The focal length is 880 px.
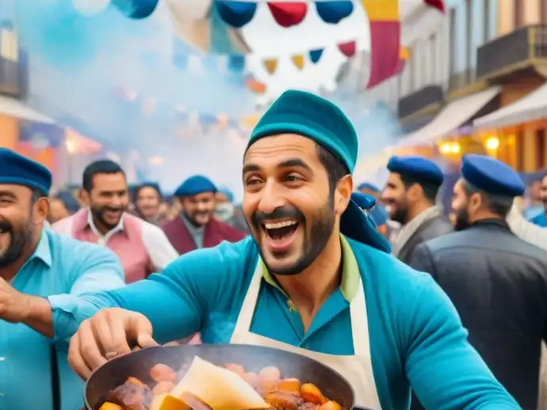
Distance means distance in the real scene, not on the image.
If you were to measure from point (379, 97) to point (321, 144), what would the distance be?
168 feet

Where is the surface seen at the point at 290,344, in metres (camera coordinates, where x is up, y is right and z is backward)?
(-0.34, 0.04, -2.11)

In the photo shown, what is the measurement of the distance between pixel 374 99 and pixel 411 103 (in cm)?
1777

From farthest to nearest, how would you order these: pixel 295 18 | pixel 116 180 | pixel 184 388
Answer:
1. pixel 295 18
2. pixel 116 180
3. pixel 184 388

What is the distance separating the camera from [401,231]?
5.71 metres

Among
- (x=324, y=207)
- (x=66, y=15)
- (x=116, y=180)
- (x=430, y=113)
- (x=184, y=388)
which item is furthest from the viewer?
(x=430, y=113)

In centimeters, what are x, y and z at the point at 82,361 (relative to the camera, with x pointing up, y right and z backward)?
(-33, -40, -185)

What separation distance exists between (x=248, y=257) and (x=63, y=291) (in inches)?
45.4

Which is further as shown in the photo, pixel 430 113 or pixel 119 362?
pixel 430 113

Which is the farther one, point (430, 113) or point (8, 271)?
point (430, 113)

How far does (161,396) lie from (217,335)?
0.67 meters

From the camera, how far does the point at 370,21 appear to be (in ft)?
40.2

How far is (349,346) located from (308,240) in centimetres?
28

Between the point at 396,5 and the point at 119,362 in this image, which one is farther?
the point at 396,5

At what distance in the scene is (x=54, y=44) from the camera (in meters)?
27.1

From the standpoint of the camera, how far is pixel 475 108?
76.9 feet

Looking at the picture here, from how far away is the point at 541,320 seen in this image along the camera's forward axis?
14.4 feet

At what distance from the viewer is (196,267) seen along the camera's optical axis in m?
2.23

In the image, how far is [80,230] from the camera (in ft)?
20.0

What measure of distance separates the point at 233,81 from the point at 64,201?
106 feet

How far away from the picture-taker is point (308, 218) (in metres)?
1.98

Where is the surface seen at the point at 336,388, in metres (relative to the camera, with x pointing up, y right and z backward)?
(-0.37, 0.13, -1.74)

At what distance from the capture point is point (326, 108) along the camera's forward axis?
2.08 metres
